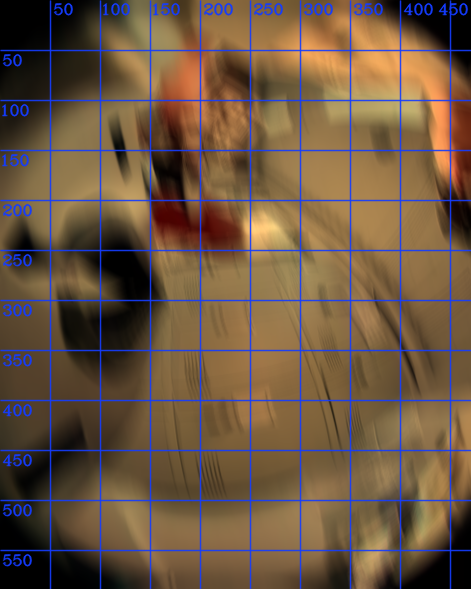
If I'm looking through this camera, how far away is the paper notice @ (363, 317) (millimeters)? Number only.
479
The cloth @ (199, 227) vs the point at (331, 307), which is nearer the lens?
cloth @ (199, 227)
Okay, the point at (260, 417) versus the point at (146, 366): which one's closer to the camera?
point at (146, 366)
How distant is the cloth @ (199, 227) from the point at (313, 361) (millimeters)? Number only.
481
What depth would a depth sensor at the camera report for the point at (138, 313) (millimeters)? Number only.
80
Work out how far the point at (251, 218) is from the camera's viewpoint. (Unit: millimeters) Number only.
2519
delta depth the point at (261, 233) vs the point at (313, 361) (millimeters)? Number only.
1801
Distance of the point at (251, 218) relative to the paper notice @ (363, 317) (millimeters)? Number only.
2602
